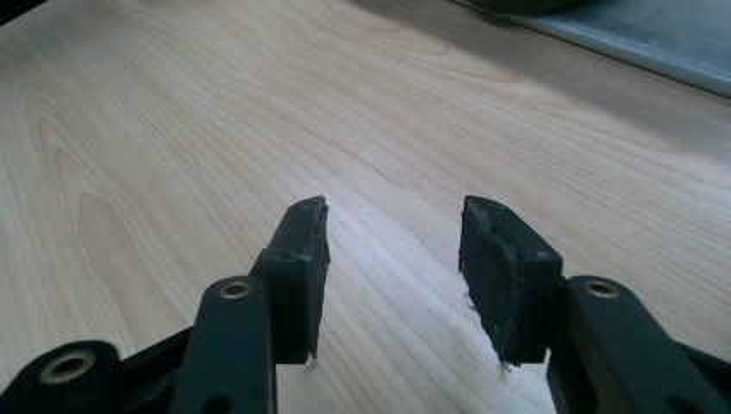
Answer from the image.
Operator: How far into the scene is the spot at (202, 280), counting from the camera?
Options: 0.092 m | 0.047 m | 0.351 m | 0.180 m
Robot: 0.180 m
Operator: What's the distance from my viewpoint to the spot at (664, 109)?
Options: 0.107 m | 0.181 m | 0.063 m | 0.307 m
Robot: 0.181 m
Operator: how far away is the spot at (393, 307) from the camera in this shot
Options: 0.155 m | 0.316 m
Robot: 0.155 m
